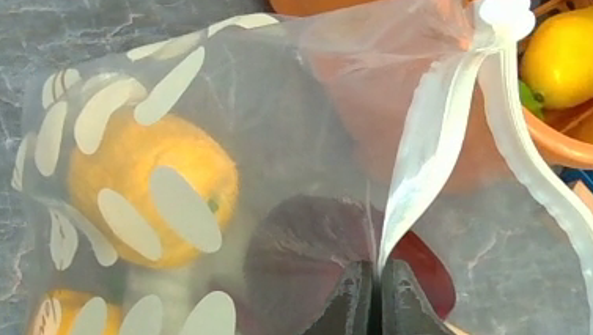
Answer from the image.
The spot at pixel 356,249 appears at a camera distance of 6 in.
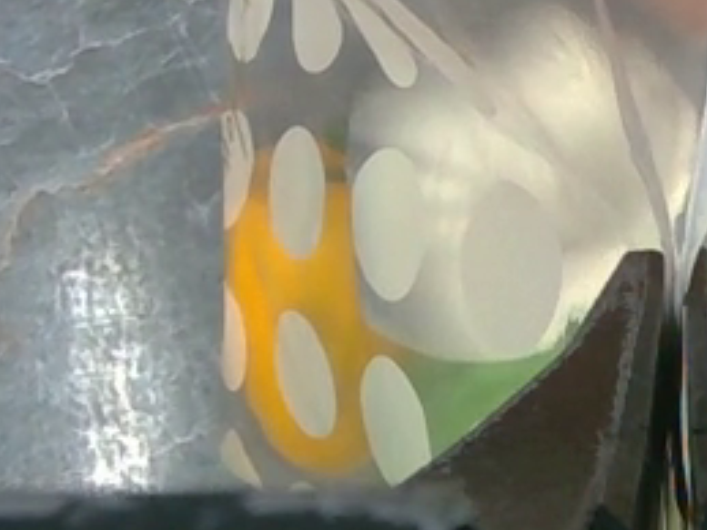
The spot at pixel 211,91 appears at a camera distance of 14 in.
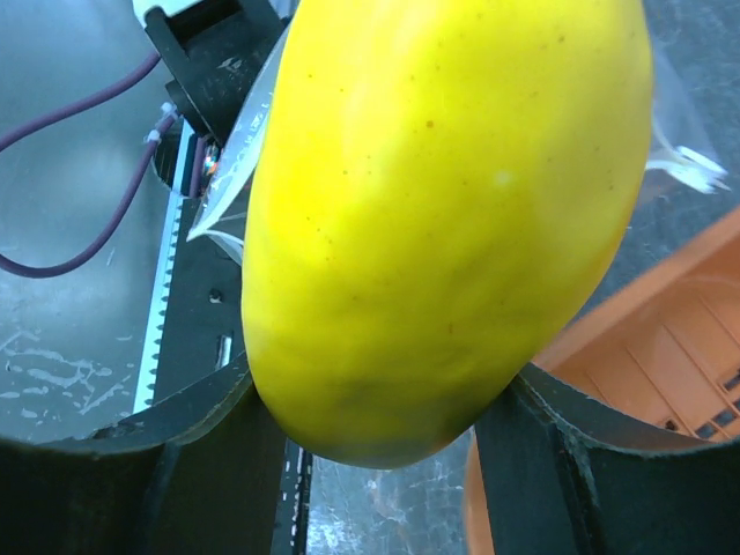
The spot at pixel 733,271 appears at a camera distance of 13 in.
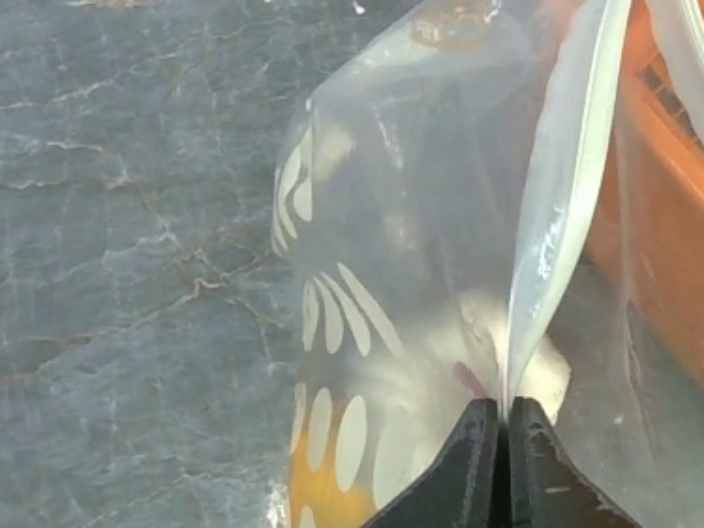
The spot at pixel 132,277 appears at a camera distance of 16 in.
